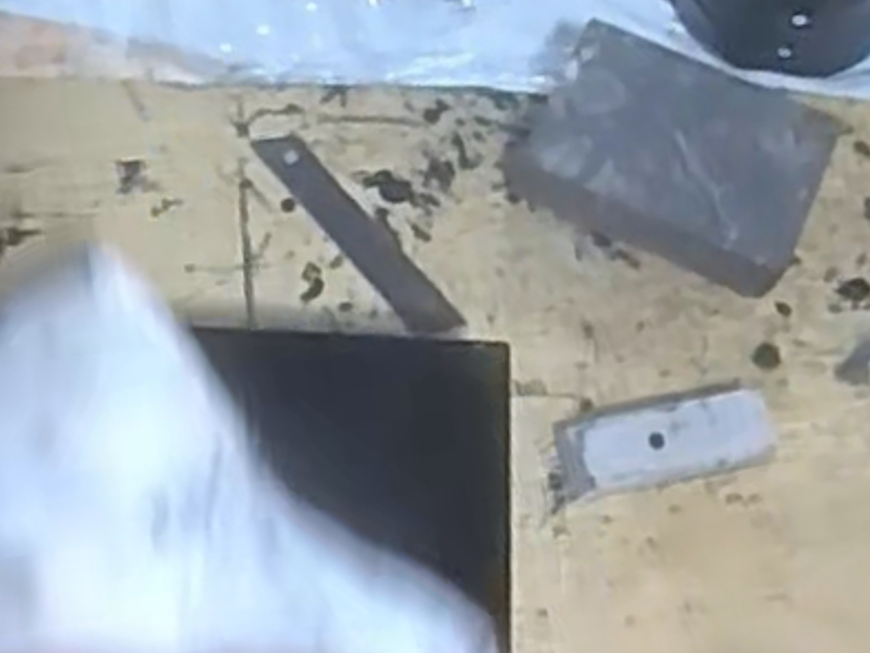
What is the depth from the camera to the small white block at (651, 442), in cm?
48.0
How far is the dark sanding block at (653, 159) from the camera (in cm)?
51.9
